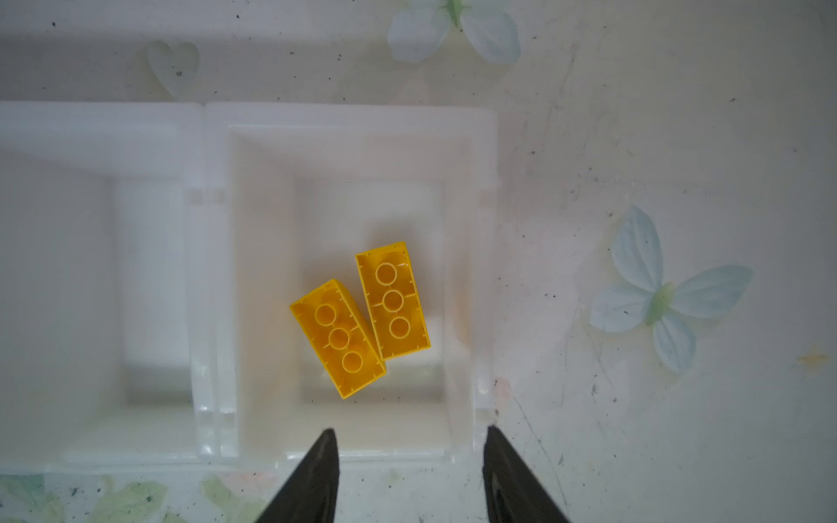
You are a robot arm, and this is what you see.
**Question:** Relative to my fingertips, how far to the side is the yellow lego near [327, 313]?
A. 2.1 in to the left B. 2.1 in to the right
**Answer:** A

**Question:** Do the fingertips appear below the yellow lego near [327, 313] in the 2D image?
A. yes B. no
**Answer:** A

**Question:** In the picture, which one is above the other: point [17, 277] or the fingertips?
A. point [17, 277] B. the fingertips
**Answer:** A

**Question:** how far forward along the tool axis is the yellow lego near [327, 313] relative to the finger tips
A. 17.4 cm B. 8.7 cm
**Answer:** B

